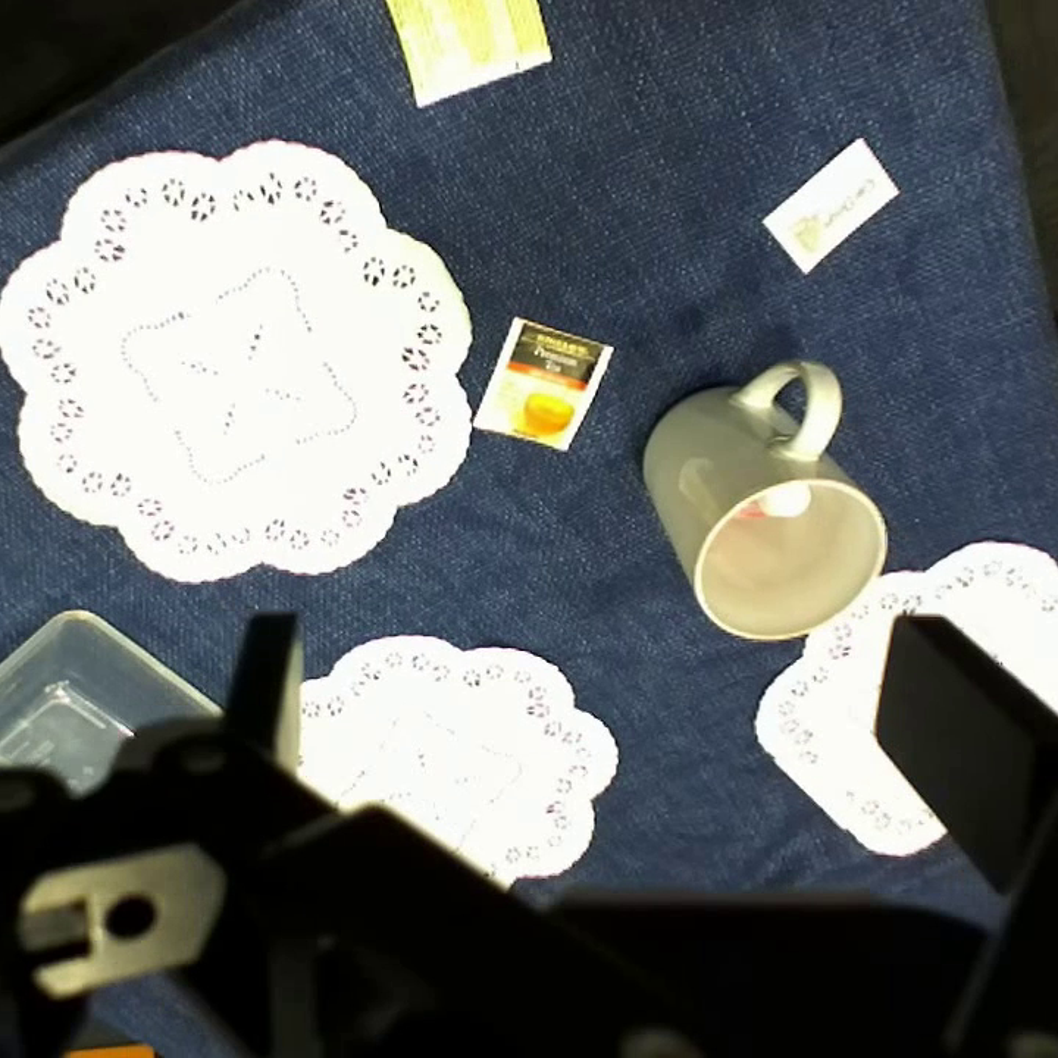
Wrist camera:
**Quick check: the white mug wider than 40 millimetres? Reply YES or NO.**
YES

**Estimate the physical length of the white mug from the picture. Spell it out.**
one hundred thirty-two millimetres

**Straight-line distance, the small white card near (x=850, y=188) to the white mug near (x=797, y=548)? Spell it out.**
one hundred eighty-three millimetres

